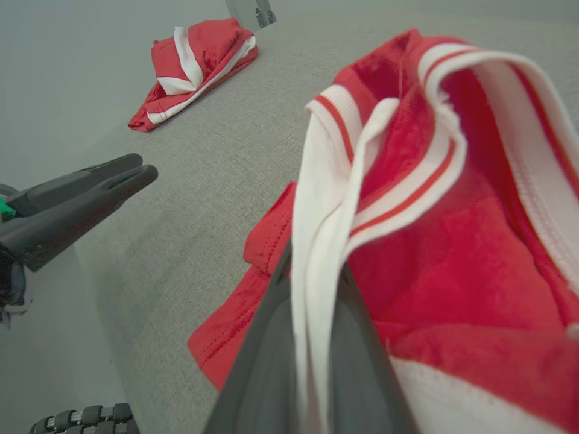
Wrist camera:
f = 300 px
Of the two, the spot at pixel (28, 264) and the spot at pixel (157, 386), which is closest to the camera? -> spot at pixel (28, 264)
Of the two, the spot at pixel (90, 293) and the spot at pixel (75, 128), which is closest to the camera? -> spot at pixel (90, 293)
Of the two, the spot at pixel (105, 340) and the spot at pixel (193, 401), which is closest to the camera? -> spot at pixel (193, 401)
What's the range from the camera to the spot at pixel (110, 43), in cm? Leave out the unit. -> 80.1
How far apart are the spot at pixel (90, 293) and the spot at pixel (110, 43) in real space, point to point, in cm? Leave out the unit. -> 82.3
